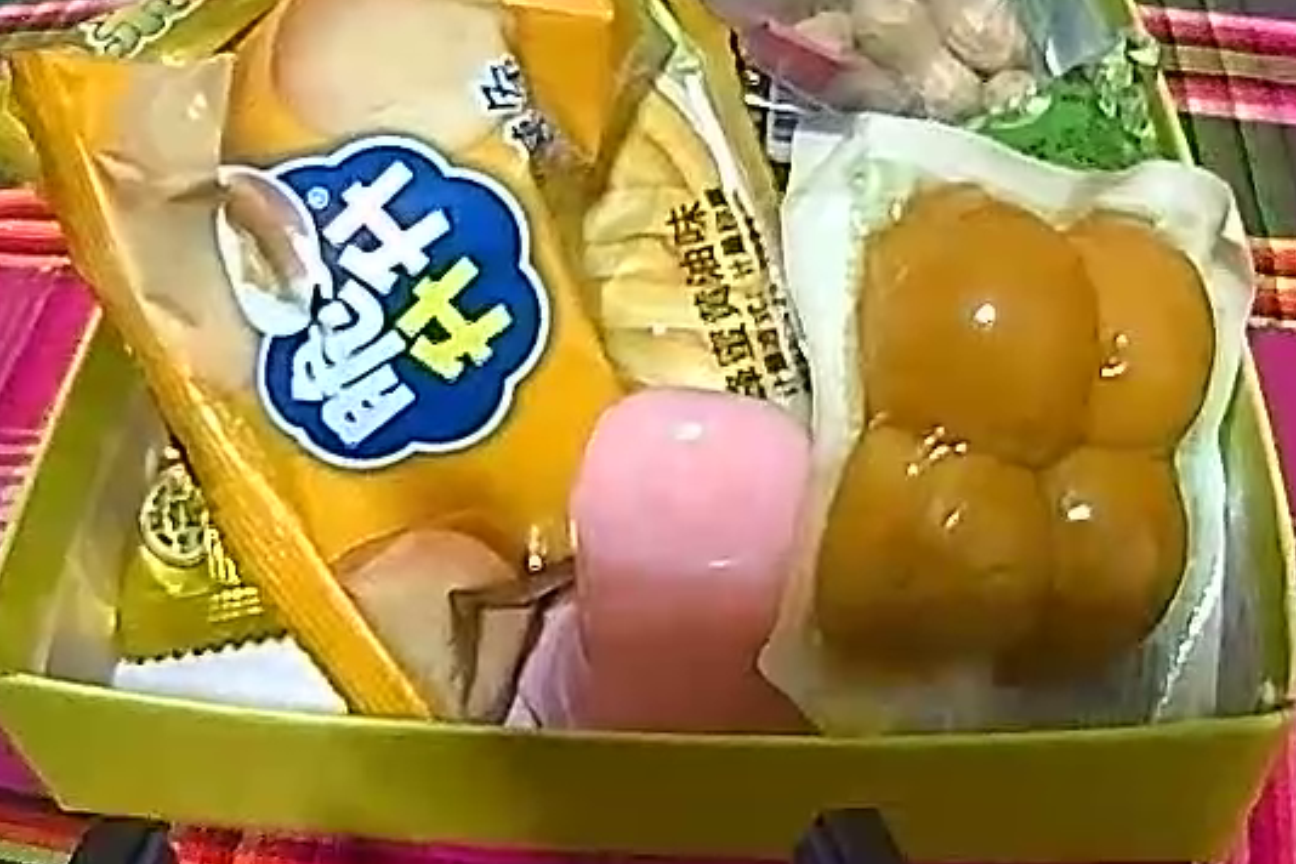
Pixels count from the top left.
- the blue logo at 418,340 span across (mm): 27
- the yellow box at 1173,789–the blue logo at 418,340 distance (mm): 97
